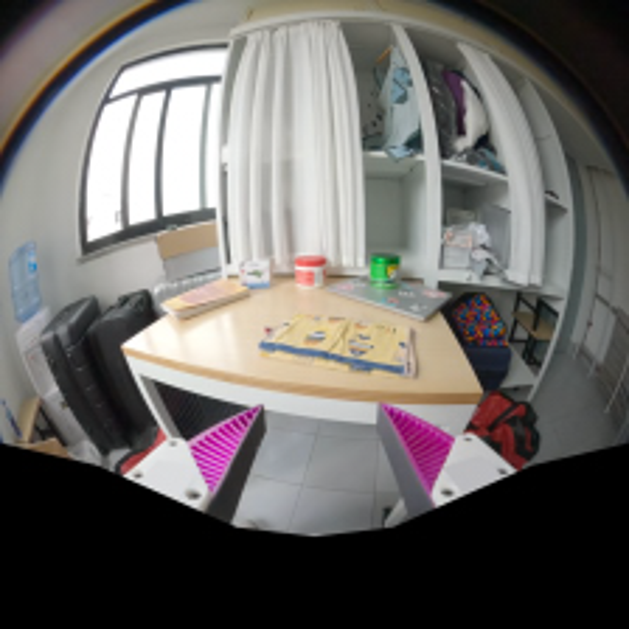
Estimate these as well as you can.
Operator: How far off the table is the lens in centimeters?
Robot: 22.9 centimetres
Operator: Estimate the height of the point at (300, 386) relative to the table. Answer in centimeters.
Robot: 0.0 centimetres
